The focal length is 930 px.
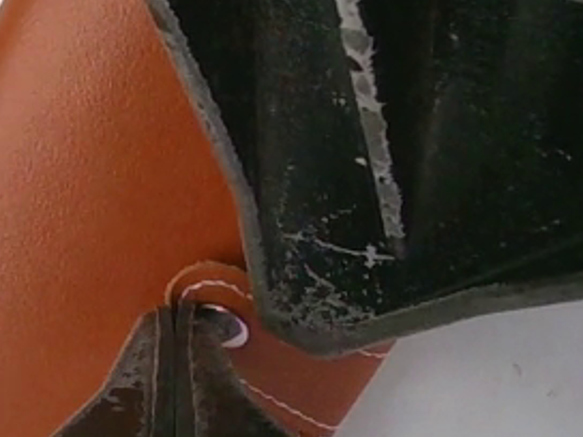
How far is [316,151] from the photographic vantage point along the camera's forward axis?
109 mm

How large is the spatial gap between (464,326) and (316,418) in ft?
0.112

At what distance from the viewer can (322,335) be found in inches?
5.06

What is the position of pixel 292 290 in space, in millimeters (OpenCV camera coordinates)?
(0, 10, 127)

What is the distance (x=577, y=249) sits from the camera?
3.72 inches

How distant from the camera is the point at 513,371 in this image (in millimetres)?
178

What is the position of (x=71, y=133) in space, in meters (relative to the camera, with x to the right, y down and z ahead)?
(-0.035, -0.013, 0.142)

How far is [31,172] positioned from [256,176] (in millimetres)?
47

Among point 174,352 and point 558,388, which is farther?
point 558,388

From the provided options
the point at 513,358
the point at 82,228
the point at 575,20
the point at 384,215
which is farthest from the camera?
the point at 513,358

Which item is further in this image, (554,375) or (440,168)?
(554,375)

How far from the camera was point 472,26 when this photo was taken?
87 millimetres

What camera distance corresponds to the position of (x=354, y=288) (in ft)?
0.393

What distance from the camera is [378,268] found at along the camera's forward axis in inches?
4.54

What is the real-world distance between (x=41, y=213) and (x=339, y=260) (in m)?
0.054

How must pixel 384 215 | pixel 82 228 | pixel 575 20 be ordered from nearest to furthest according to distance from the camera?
pixel 575 20, pixel 384 215, pixel 82 228

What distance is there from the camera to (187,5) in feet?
0.303

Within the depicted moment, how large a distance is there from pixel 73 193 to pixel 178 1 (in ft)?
0.201

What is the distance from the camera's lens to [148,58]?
0.459ft

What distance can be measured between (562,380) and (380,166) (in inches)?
3.80

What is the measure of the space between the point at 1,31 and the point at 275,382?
0.238 ft

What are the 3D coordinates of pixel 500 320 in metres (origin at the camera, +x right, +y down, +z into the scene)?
(0.038, 0.019, 0.174)

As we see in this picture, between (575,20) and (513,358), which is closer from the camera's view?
(575,20)
